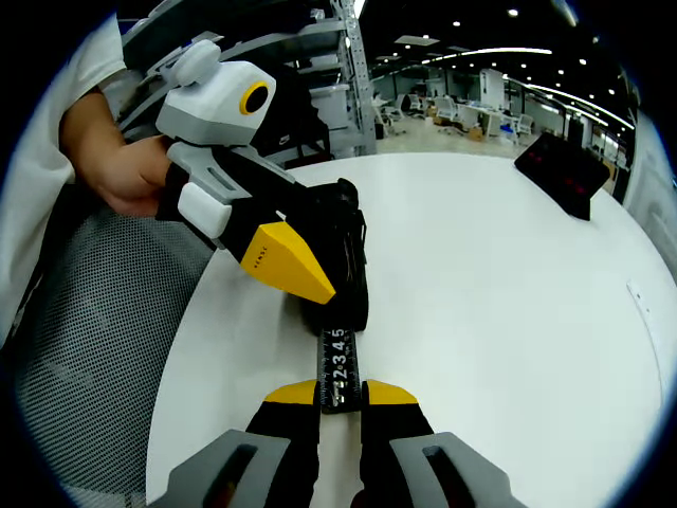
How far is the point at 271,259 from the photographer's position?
0.365ft

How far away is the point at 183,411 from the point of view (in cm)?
12.3

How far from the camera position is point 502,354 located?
126mm

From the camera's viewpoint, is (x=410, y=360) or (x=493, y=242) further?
(x=493, y=242)

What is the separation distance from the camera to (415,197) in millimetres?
301

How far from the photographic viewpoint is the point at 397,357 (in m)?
0.15

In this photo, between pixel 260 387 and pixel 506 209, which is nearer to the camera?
pixel 260 387

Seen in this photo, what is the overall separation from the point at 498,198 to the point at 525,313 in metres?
0.22

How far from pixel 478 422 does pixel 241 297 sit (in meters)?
0.23

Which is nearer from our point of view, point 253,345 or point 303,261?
point 303,261

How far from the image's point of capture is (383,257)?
0.726 feet

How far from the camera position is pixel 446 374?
129mm

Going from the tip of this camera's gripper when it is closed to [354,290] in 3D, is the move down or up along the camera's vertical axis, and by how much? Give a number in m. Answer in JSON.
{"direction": "up", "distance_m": 0.047}

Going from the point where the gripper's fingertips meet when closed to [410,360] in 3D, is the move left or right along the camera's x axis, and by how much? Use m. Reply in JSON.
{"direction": "right", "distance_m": 0.045}

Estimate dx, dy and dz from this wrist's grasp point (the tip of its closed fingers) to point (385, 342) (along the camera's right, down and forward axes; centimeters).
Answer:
(2.9, -0.8, 3.1)

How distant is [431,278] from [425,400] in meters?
0.11

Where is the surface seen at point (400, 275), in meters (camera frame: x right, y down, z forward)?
(0.054, 0.007, 0.201)

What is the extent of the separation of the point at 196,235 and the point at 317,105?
103.1 centimetres

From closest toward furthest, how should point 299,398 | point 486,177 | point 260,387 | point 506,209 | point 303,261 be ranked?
point 299,398 → point 303,261 → point 260,387 → point 506,209 → point 486,177

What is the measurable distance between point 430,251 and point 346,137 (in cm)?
96.3

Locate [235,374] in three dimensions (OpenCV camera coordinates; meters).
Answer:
(-0.084, 0.084, 0.150)

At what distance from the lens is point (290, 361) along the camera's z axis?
6.12 inches

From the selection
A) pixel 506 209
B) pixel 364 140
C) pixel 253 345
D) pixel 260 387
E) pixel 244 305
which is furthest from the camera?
pixel 364 140

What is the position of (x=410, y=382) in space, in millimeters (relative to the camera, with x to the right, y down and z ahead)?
(47, 76, 131)

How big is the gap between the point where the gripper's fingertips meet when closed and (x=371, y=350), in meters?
0.03

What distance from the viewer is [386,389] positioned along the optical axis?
90mm

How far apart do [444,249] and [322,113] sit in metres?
1.11
